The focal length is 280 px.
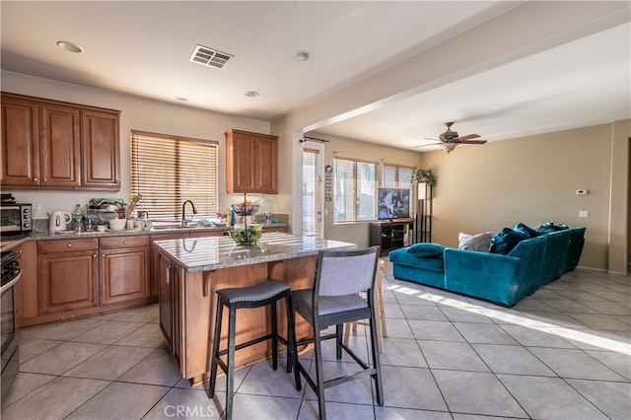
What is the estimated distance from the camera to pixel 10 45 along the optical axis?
2.63 metres

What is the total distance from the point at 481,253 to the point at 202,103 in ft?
14.6

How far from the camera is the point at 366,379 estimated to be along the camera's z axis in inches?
82.7

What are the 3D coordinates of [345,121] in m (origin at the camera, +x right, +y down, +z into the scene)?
(0.56, -1.63, 5.14)

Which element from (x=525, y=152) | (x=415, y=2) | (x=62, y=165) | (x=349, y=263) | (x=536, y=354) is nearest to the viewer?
(x=349, y=263)

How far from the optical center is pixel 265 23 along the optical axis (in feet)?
7.55

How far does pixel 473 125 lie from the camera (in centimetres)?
543

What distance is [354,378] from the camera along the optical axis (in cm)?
170

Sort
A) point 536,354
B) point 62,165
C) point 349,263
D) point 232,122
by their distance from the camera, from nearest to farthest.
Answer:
point 349,263, point 536,354, point 62,165, point 232,122

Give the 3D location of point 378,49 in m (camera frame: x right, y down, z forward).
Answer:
(0.60, -1.55, 2.69)

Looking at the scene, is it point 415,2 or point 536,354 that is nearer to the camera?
point 415,2

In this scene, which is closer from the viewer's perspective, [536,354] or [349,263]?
[349,263]

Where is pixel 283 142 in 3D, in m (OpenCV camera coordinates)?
(-0.55, -1.16, 4.77)

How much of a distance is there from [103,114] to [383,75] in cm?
343

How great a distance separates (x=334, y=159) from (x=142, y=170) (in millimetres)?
3730

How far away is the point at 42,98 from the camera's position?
321cm

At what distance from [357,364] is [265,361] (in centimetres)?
76

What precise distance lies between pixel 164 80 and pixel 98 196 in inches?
70.2

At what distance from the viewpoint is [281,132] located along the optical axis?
15.8 ft

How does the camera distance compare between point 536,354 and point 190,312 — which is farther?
point 536,354

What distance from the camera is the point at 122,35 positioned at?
2465mm

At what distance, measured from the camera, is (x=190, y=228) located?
3.86 metres

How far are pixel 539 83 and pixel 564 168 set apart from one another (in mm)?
3263
